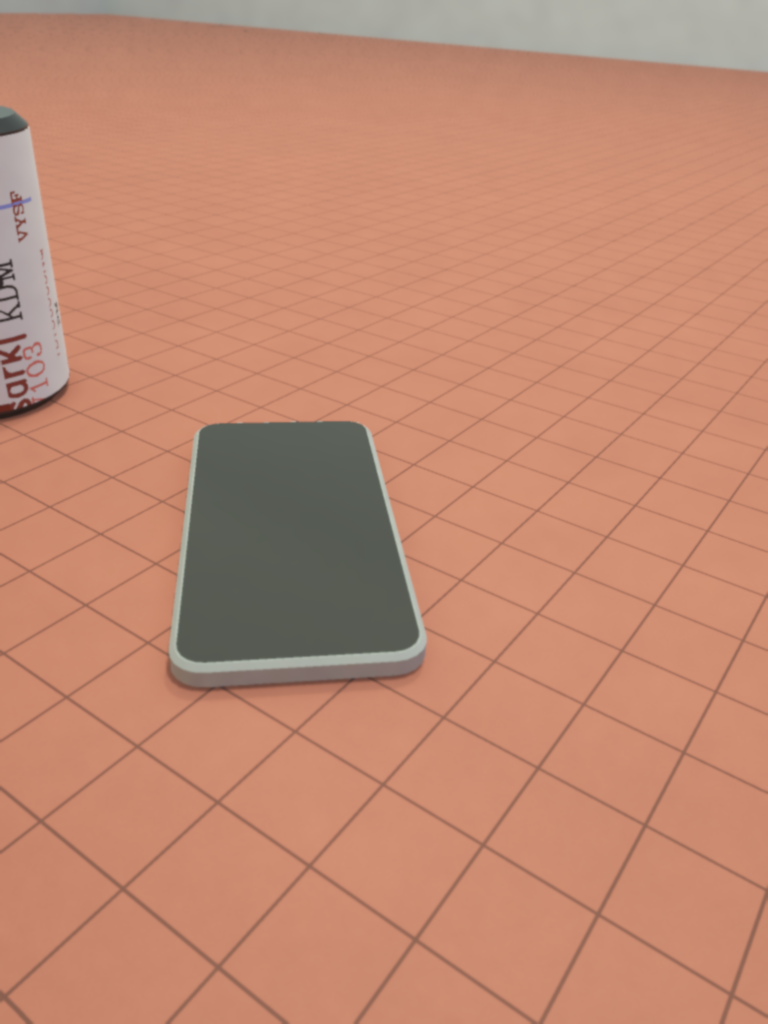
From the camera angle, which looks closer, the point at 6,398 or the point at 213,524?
the point at 213,524

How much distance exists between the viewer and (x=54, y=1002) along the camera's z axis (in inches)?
5.85

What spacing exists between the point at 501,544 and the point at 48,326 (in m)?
0.206

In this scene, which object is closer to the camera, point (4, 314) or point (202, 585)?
point (202, 585)

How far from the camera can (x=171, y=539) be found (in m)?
0.273

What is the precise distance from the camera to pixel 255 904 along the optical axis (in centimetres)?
16.6

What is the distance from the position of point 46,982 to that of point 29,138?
289 mm

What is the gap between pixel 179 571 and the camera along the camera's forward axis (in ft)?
0.809

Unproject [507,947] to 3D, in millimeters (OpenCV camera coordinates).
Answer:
(24, 84, 161)

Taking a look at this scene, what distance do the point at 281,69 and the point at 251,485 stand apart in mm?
1788

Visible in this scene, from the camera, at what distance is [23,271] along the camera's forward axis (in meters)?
0.320

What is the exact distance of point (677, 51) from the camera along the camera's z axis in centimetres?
261.2

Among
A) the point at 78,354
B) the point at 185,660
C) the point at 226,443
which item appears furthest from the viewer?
the point at 78,354

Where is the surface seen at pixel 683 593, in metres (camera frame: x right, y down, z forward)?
(0.093, 0.025, 0.261)

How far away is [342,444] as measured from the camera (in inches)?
12.50

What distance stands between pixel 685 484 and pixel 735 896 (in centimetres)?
17.8

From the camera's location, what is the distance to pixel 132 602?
0.245m
